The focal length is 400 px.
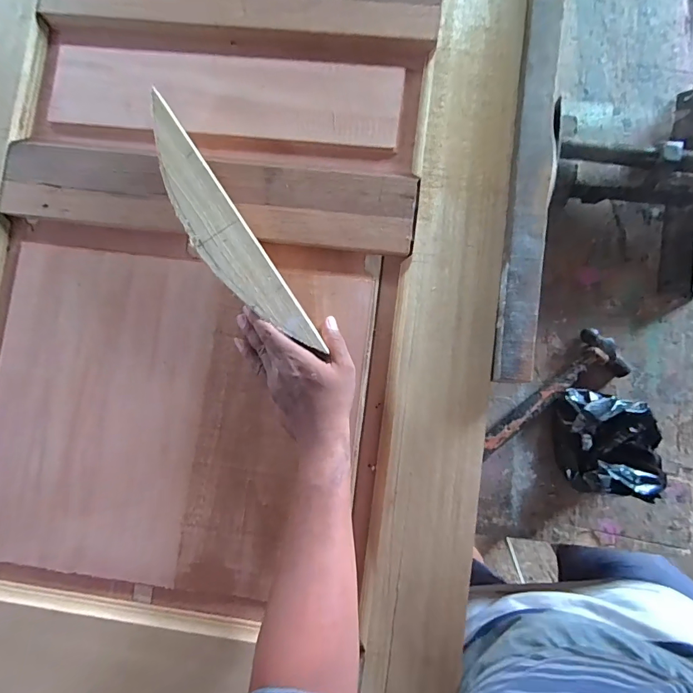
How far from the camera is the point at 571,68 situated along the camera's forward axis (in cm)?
60.6

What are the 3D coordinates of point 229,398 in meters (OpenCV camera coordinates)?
(-0.145, 0.065, 0.497)

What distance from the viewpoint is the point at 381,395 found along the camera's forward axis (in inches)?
19.39

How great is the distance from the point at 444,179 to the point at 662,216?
0.344 m

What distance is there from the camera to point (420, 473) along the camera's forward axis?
0.466 metres

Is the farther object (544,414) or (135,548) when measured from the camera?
(544,414)

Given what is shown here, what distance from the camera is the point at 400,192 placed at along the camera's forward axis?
1.618 feet

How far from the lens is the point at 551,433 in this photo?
21.75 inches

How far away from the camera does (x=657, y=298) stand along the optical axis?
22.30 inches

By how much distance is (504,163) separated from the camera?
493mm

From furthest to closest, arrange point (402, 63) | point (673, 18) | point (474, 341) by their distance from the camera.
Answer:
point (673, 18) → point (402, 63) → point (474, 341)

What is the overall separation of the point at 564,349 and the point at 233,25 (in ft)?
2.082

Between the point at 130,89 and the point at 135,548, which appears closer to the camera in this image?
the point at 135,548

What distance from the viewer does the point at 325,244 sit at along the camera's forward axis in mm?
502

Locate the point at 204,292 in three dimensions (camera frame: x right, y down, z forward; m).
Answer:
(-0.181, -0.068, 0.508)

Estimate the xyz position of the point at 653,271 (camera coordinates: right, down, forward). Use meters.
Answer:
(0.438, -0.107, 0.567)

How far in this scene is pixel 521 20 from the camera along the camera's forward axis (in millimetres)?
507

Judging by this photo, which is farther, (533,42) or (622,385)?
(622,385)

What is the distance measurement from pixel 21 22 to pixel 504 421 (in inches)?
33.66

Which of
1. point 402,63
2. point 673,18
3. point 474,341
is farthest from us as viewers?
point 673,18

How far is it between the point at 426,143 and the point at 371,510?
0.462 meters

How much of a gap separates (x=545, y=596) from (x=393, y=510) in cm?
27.0

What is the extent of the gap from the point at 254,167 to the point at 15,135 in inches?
13.23
